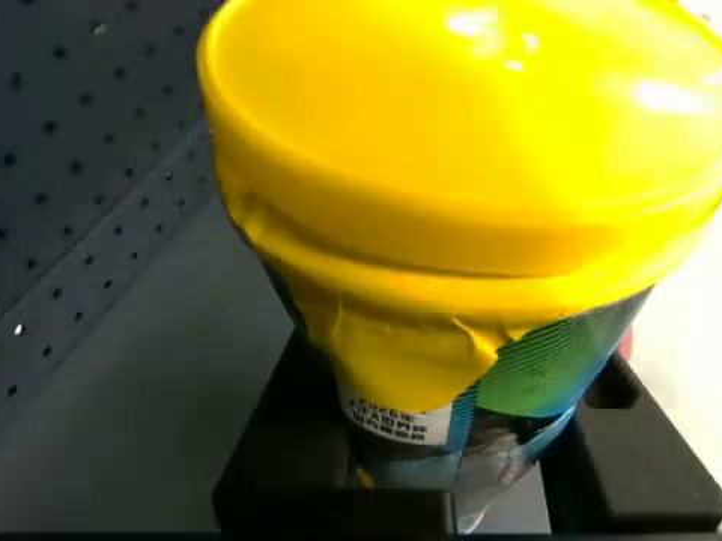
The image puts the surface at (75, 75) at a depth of 0.27 meters.
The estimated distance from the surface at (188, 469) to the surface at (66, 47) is 0.22 meters.
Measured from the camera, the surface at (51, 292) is 0.28 meters away.
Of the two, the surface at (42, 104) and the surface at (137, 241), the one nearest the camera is the surface at (42, 104).
